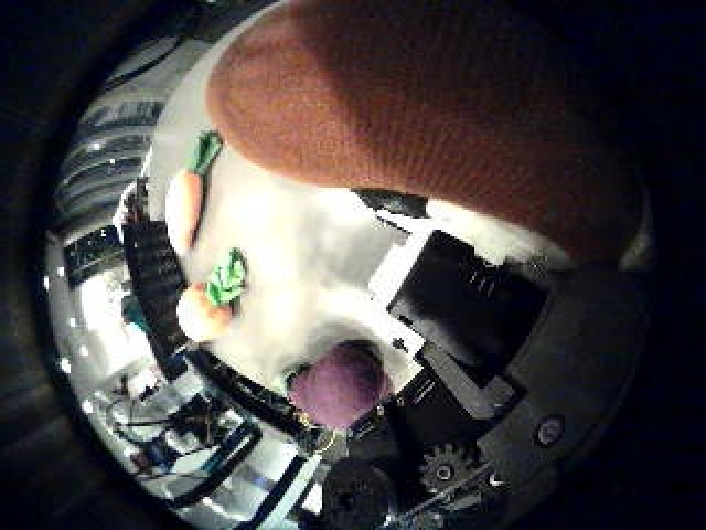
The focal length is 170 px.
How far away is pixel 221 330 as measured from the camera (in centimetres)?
20.2

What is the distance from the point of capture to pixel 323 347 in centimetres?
18.7

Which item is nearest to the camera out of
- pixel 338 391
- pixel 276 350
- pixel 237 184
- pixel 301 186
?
pixel 338 391

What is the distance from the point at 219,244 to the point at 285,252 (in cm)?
13.3

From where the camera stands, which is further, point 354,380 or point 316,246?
point 316,246

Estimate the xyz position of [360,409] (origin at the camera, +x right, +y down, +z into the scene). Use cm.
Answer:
(0.8, 11.7, 10.2)

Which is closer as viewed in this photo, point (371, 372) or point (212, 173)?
point (371, 372)

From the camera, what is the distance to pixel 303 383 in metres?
0.16

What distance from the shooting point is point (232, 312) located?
0.24 metres

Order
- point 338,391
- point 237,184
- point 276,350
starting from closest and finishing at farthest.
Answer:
point 338,391 < point 237,184 < point 276,350

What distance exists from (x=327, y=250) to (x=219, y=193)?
0.605 feet

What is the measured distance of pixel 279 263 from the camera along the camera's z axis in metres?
0.17

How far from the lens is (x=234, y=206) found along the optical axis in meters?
0.18

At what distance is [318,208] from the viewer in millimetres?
144

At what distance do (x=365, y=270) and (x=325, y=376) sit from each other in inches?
3.96

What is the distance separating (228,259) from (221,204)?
8.0cm

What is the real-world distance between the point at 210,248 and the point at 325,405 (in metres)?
0.27

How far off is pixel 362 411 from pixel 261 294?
176mm

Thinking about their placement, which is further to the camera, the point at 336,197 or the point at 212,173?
the point at 212,173

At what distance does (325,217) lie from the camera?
144 millimetres

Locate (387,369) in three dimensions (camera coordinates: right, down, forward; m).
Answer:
(0.042, 0.125, 0.166)

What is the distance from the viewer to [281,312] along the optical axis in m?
0.19

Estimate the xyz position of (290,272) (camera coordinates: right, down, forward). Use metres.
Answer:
(-0.065, 0.013, 0.173)
